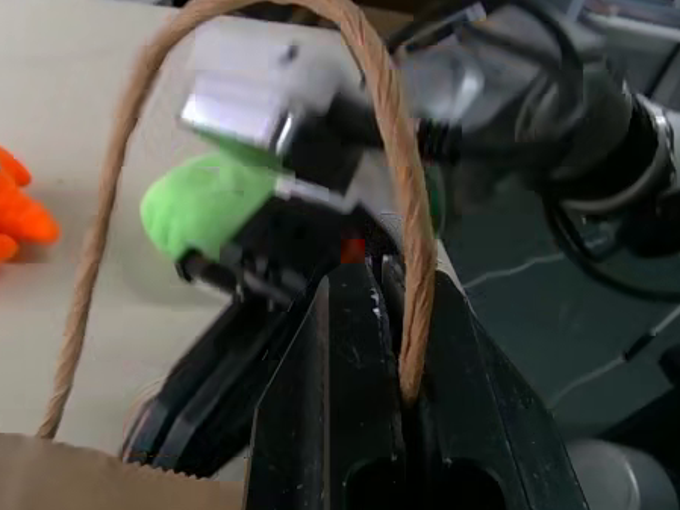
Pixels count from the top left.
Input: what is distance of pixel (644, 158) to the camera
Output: 29.7 cm.
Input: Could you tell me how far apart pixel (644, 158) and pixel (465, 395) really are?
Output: 27.7 cm.
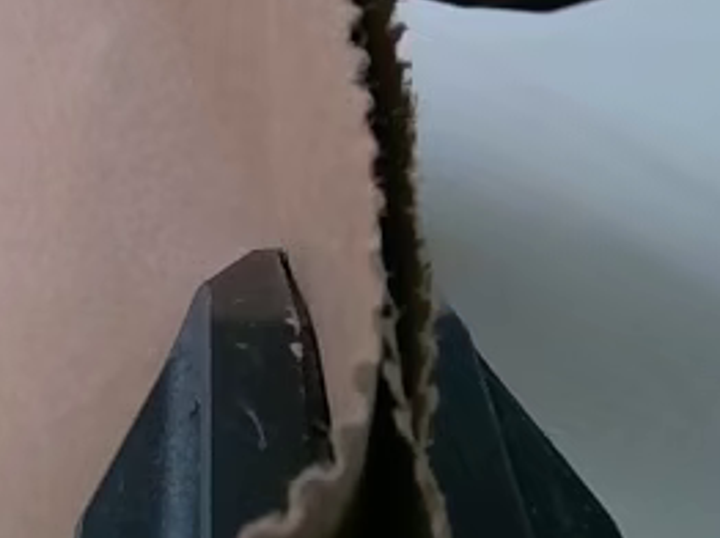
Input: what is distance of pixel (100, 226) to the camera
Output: 11.6 cm.
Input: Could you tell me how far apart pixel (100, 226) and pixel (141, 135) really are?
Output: 1.1 cm.
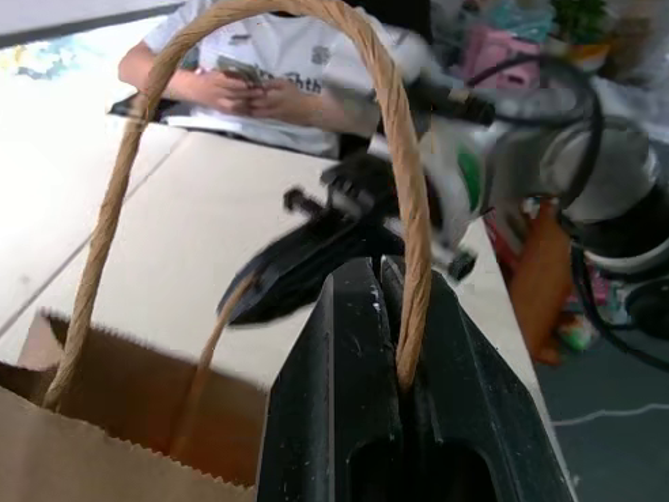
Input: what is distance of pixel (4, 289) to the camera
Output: 40.1 cm.
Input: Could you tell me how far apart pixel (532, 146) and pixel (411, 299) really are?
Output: 26.1 cm.
